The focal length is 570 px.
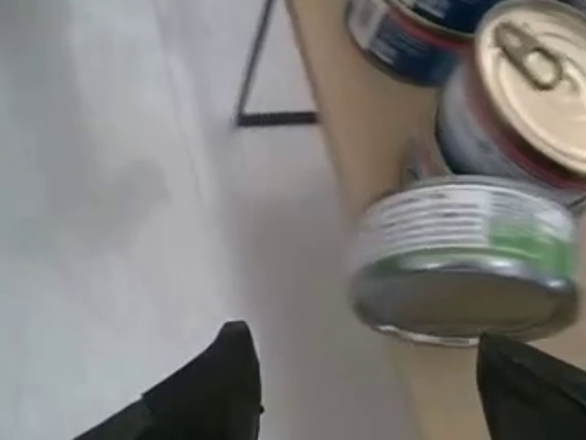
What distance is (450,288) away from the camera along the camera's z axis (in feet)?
0.623

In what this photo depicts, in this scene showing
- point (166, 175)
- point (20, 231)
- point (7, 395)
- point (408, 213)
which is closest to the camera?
point (408, 213)

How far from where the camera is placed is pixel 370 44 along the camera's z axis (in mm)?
295

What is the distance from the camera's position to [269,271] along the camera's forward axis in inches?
15.86

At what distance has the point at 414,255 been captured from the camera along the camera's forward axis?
0.188 metres

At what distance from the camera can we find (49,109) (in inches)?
16.42

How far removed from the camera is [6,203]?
0.376m

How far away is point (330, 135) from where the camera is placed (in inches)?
10.98

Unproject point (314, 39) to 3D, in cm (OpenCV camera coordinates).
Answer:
(1.2, -9.5, 30.2)

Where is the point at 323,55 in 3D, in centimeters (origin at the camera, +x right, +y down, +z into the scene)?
(1.6, -8.6, 29.8)

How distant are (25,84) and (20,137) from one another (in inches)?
1.78

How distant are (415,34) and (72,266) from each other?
0.253 m

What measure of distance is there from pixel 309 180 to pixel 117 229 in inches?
5.93

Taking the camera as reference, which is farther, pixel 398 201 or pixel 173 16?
pixel 173 16

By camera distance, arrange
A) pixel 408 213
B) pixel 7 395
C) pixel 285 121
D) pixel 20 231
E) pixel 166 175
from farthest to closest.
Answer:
pixel 285 121, pixel 166 175, pixel 20 231, pixel 7 395, pixel 408 213

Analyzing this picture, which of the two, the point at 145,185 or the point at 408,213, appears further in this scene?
the point at 145,185

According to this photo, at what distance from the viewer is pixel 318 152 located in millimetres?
463

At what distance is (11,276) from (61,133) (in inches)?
4.41

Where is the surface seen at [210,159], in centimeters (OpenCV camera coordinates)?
(-6.2, -4.5, 43.3)

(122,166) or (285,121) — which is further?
(285,121)

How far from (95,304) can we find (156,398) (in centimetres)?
30.8

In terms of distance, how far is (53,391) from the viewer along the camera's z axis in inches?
12.99

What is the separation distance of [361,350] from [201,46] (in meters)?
0.283
